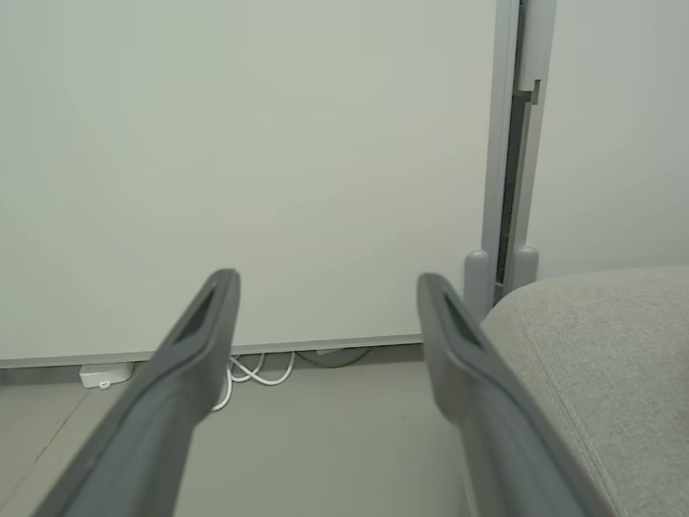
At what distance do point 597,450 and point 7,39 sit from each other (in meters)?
0.818

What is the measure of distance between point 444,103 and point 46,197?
2.071ft

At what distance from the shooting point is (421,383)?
0.830m

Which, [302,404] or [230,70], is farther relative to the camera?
[302,404]

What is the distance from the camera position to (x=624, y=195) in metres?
0.714

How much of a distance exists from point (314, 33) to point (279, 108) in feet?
0.360

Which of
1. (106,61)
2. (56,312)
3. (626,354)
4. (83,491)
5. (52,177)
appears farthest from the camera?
(56,312)

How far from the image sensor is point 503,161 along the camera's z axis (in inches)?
27.20

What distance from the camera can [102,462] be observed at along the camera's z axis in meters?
0.062

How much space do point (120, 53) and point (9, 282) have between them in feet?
1.502

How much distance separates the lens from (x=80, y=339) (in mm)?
825

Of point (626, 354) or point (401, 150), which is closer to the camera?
point (626, 354)

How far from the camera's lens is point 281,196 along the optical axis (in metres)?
0.707

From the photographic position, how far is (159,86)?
63.1 centimetres

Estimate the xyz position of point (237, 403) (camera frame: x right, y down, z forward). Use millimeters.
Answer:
(-196, 265, 814)

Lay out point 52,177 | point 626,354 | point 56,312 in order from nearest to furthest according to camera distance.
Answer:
point 626,354 < point 52,177 < point 56,312

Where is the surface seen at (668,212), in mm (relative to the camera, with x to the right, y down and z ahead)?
(518, -73, 726)

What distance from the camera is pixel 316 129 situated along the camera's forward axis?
663mm

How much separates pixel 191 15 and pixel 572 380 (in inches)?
24.17

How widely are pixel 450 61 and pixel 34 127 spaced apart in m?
0.613

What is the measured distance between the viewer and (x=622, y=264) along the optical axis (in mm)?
773

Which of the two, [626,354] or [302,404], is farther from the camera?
[302,404]

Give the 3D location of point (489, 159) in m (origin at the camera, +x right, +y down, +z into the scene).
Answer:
(0.217, -0.150, 0.689)
